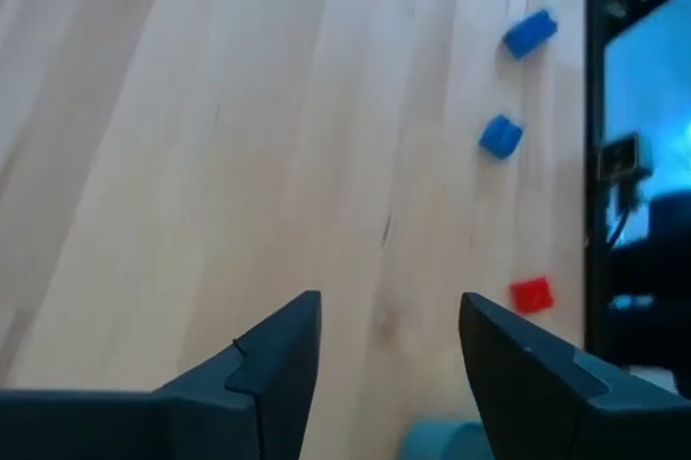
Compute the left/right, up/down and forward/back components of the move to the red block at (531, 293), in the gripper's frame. Right 15.9 centimeters, down 13.1 centimeters, forward 26.4 centimeters.
